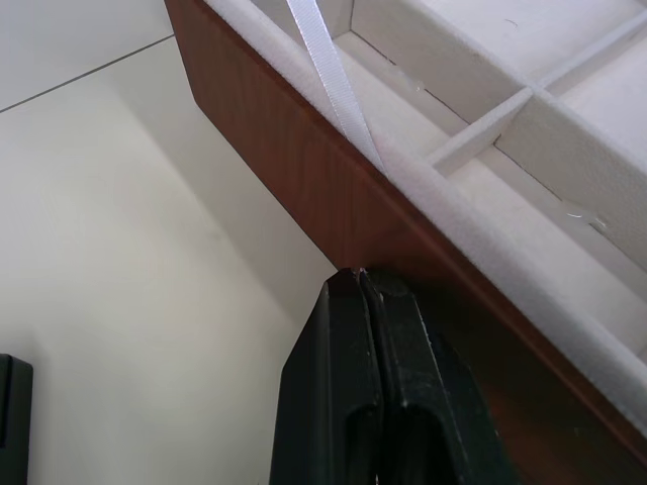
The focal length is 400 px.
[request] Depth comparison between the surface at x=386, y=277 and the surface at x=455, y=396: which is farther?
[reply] The surface at x=386, y=277 is farther.
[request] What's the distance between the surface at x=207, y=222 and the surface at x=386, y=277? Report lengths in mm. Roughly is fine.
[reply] Estimated: 77 mm.
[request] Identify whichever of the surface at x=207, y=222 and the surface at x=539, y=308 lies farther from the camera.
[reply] The surface at x=207, y=222 is further away.
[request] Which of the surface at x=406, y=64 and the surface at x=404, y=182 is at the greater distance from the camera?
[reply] I think the surface at x=406, y=64.
